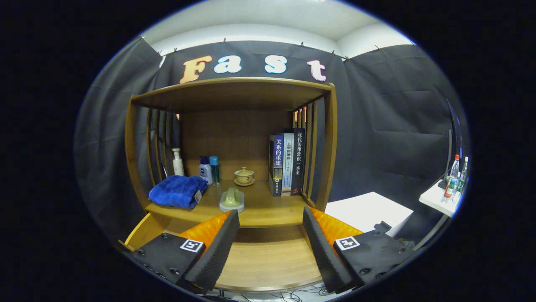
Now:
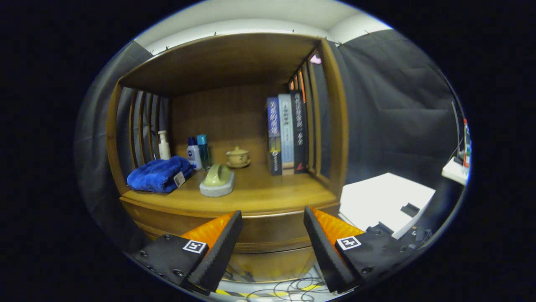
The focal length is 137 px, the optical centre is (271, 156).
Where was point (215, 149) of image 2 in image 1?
[223, 167]
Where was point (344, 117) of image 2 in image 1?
[331, 169]
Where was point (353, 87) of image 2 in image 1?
[352, 107]
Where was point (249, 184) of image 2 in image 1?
[256, 203]
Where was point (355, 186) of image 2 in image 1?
[340, 204]
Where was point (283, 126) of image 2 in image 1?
[285, 160]
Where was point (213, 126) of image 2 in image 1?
[222, 145]
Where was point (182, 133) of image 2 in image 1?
[193, 148]
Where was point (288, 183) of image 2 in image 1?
[285, 203]
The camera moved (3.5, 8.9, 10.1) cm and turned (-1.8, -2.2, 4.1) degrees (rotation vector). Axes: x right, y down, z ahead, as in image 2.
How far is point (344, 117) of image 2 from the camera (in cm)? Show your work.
Match in image 1: (331, 169)
Lens distortion: too large to triangulate
Estimated depth ≈ 19.4 cm
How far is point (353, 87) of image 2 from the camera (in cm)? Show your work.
Match in image 1: (352, 107)
Lens distortion: too large to triangulate
Estimated depth ≈ 92.5 cm
